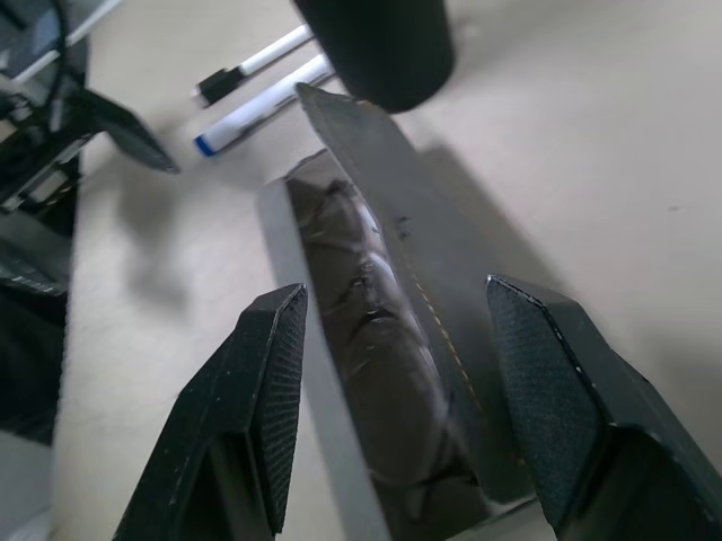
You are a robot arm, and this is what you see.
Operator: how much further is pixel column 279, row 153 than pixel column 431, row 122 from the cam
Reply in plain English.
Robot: How much farther pixel column 279, row 153 is than pixel column 431, row 122 from the camera: 3.9 centimeters.
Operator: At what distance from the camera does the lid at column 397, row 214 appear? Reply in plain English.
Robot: The depth of the lid at column 397, row 214 is 14.0 centimeters.
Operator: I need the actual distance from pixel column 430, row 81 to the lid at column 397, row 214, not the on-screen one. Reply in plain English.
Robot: Taking depth into account, pixel column 430, row 81 and the lid at column 397, row 214 are 10.6 centimeters apart.
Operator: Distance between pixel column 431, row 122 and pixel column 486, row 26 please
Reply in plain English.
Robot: Going straight from pixel column 431, row 122 to pixel column 486, row 26 covers 6.6 centimeters.
